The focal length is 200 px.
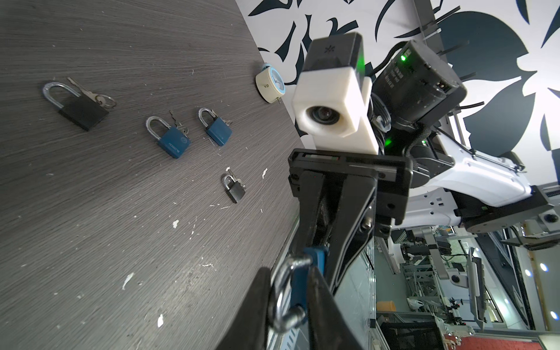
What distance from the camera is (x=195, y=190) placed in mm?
317

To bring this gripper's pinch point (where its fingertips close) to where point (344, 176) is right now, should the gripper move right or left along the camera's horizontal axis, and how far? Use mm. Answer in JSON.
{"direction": "right", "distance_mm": 45}

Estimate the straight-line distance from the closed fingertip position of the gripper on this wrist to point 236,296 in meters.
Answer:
0.283

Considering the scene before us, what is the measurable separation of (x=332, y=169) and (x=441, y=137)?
0.206 meters

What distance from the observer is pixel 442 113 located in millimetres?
179

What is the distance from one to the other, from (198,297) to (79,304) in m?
0.124

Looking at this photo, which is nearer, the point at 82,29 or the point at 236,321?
the point at 236,321

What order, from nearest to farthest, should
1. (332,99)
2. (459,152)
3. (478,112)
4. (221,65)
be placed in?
(332,99) < (459,152) < (221,65) < (478,112)

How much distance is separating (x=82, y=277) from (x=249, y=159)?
1.007 ft

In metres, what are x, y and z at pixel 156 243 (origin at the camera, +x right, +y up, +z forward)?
(-0.168, -0.091, 0.251)

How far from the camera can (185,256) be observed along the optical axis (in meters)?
0.275

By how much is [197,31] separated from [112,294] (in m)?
0.460

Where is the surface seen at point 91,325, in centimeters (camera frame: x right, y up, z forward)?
(-18.8, -14.2, 18.8)

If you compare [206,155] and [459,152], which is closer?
[459,152]

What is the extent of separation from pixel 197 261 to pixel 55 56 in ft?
0.945

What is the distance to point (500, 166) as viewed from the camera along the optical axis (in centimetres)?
28.1

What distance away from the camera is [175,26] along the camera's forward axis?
38.2 cm

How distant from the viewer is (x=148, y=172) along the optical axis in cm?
26.6

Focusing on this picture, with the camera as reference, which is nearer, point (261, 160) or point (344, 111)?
point (344, 111)

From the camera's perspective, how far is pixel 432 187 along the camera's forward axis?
251 mm

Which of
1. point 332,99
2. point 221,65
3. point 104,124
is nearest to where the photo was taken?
point 332,99

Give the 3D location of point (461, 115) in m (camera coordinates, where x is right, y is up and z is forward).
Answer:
(0.505, 0.138, 0.566)

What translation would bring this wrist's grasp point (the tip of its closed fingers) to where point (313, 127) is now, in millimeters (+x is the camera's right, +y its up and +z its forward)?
(17, 73, 25)

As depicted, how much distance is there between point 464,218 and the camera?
0.343 m

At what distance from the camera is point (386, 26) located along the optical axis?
0.560 metres

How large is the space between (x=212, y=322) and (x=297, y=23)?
748mm

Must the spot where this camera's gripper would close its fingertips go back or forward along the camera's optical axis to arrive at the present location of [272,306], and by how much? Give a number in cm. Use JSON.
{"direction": "back", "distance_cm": 2.3}
